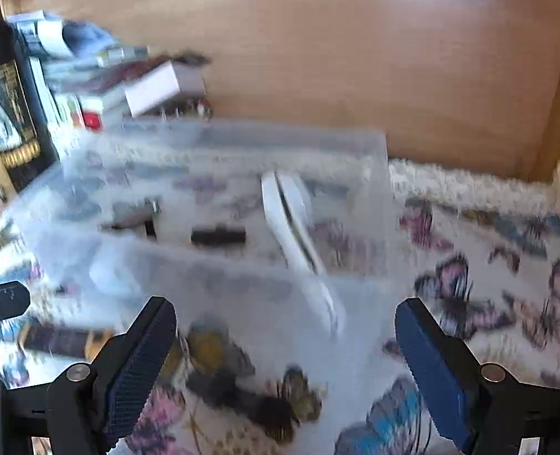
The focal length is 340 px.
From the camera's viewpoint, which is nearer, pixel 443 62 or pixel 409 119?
pixel 443 62

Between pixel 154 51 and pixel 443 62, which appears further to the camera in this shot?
pixel 154 51

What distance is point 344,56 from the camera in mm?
339

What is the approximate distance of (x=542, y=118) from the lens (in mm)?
301

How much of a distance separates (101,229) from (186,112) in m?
0.171

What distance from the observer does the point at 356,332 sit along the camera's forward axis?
0.677ft

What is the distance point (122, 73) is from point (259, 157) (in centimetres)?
19.2

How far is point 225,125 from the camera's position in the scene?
0.284 metres

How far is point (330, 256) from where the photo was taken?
10.18 inches

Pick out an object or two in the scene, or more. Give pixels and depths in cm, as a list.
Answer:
- bin (226, 226): 28.6 cm
- bar (65, 340): 18.3 cm

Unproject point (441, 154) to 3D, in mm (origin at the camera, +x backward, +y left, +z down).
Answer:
(-376, -197, -88)

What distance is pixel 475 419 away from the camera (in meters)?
0.059

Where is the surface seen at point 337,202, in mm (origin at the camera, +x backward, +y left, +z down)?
(-312, -53, -23)

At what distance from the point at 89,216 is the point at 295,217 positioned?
201mm

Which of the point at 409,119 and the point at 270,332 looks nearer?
the point at 270,332

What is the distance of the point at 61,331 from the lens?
19.2 cm

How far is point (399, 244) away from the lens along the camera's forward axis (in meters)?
0.267

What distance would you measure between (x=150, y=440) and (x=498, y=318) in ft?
0.782
